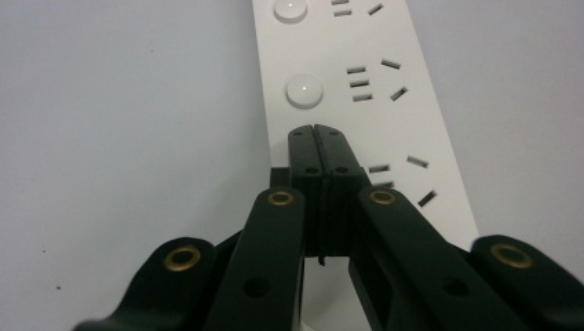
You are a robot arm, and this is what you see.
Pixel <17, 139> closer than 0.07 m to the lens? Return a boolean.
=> False
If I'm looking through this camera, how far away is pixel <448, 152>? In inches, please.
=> Approx. 4.5 in
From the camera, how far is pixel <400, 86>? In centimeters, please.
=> Approx. 12.3 cm
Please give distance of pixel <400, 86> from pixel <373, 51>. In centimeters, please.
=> Approx. 2.0 cm
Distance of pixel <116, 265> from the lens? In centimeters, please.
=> Approx. 13.5 cm
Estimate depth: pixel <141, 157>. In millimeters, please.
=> Approx. 150 mm
